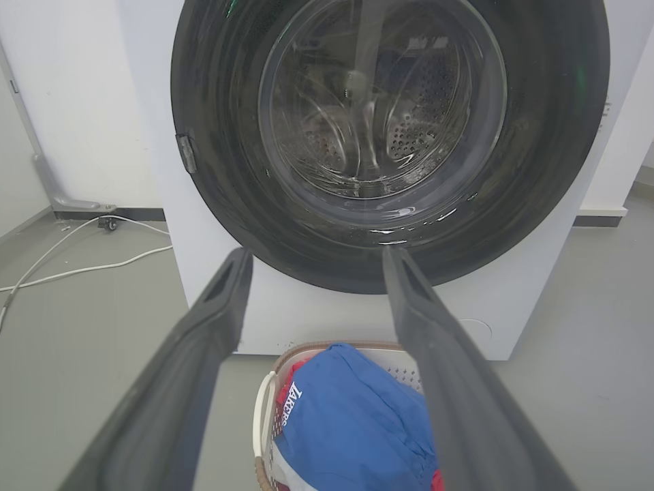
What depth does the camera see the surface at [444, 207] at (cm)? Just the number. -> 48.2
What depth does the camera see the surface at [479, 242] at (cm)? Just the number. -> 45.8
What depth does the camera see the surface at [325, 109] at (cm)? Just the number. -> 44.7
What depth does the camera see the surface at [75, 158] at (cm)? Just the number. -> 105.0
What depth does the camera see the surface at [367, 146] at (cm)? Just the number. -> 47.5
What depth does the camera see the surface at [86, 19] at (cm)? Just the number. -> 83.0
